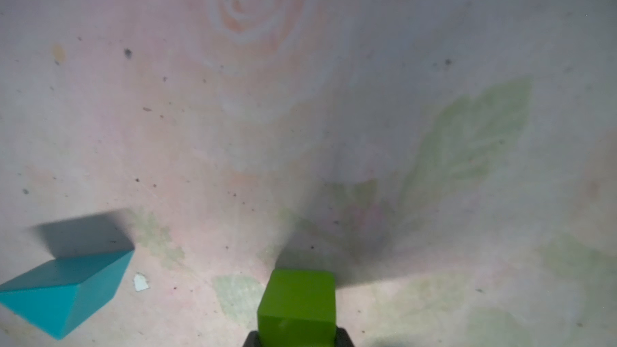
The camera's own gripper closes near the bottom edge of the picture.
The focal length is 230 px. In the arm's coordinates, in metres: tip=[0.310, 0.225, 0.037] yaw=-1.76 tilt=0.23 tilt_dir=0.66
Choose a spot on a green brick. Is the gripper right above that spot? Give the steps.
Green brick: at (297, 311)
Where the gripper would land: (291, 336)
Gap right in the image ~ 0.002 m
Gap up in the image ~ 0.016 m
Image right, in the arm's axes = (cos(yaw), sin(yaw)) = (cos(-1.76), sin(-1.76)) = (-0.188, -0.982)
Image up, in the arm's axes = (-sin(yaw), cos(yaw)) = (0.982, -0.188)
Move = gap right * image right + gap up * image up = 0.002 * (-0.188, -0.982) + 0.016 * (0.982, -0.188) = (0.015, -0.005) m
New position = tip + move = (0.310, 0.225) + (0.015, -0.005) = (0.325, 0.220) m
Length of the move = sqrt(0.015**2 + (-0.005)**2) = 0.016 m
Lined up (within 0.02 m)? 0.016 < 0.02, so yes
